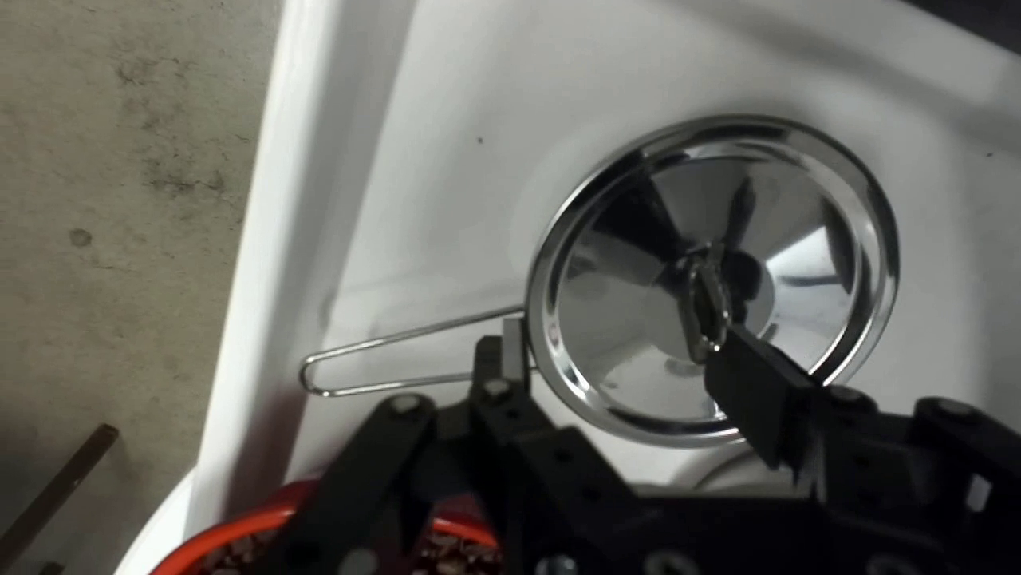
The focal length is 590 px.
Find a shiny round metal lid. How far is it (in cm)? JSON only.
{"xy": [735, 192], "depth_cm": 15.9}
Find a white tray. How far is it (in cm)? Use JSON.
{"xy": [451, 105], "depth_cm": 16.6}
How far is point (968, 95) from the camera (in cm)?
13.8
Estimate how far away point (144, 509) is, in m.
1.26
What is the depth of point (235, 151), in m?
0.93
